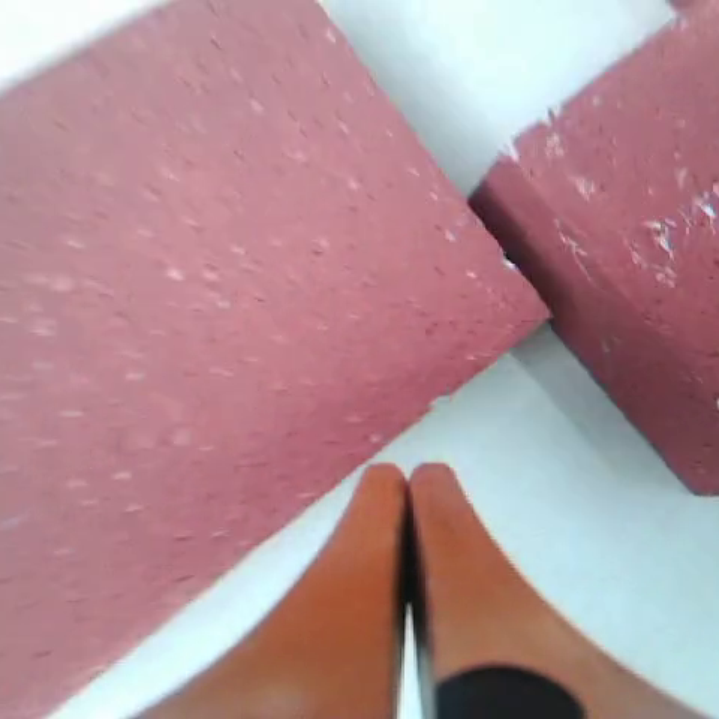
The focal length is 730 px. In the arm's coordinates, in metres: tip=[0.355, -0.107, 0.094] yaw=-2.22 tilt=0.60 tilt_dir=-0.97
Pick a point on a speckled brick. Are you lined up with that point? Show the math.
Speckled brick: at (692, 210)
Spot straight below the gripper: (326, 501)
Error right in the image ≈ 0.092 m
Error up in the image ≈ 0.080 m
Image right, in the arm's axes = (cos(yaw), sin(yaw)) = (cos(-2.22), sin(-2.22)) = (-0.605, -0.797)
Image up, in the arm's axes = (-sin(yaw), cos(yaw)) = (0.797, -0.605)
Move = error right * image right + error up * image up = 0.092 * (-0.605, -0.797) + 0.080 * (0.797, -0.605) = (0.008, -0.122) m
Goal = tip + move = (0.355, -0.107) + (0.008, -0.122) = (0.363, -0.229) m
Length of the move = sqrt(0.008^2 + (-0.122)^2) = 0.122 m
Lined up (within 0.02 m)? 0.122 >= 0.02, so no
